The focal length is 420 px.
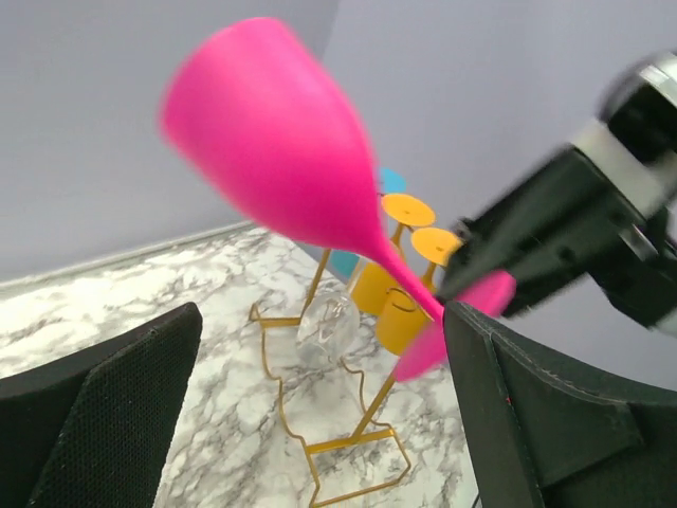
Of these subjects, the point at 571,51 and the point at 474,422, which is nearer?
the point at 474,422

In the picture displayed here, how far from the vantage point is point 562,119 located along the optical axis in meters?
0.67

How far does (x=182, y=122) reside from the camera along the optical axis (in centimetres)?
18.6

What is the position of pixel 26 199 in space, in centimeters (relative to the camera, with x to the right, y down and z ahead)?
(-46.3, -8.8, 60.1)

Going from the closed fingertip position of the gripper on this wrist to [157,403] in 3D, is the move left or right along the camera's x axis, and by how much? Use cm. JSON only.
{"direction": "left", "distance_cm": 4.3}

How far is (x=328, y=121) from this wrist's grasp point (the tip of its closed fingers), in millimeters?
84

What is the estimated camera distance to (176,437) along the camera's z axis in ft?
1.81

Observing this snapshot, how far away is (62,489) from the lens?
75 millimetres

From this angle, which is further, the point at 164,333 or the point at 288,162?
the point at 288,162

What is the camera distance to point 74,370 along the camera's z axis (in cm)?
8.4

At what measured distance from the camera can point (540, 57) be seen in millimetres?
662

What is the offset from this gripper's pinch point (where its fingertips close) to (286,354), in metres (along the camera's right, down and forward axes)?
(-0.093, 0.149, 0.589)

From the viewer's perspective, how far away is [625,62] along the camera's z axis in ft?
1.97

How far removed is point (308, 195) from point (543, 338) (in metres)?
0.74

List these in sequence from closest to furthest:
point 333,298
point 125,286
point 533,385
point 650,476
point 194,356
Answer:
point 650,476, point 533,385, point 194,356, point 333,298, point 125,286

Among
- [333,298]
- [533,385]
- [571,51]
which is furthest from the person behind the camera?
[571,51]

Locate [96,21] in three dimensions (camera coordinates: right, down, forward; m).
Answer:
(-0.318, -0.308, 0.531)

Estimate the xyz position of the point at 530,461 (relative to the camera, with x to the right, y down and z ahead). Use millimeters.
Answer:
(38, 41, 84)

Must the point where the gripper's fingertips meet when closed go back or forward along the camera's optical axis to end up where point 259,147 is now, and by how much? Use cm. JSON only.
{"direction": "forward", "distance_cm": 2.6}

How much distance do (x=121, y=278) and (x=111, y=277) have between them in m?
0.01

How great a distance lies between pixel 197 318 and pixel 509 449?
0.11 metres

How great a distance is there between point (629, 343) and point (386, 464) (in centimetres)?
46.0

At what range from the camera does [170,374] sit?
0.399 feet

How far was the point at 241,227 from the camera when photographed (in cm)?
100.2

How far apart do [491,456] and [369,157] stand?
136 mm

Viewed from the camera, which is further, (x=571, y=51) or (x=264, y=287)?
(x=264, y=287)

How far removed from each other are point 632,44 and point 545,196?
539 millimetres
